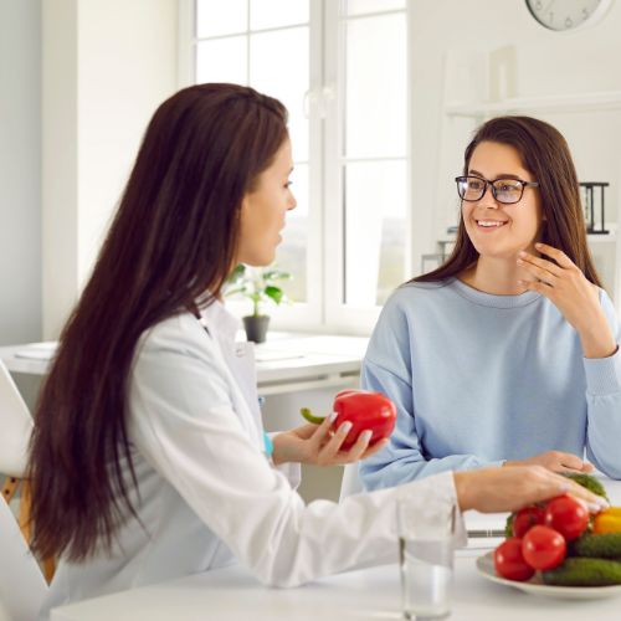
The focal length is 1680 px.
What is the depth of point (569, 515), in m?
1.897
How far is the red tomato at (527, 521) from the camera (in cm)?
192.4
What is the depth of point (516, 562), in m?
1.915
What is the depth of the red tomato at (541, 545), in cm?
188.4
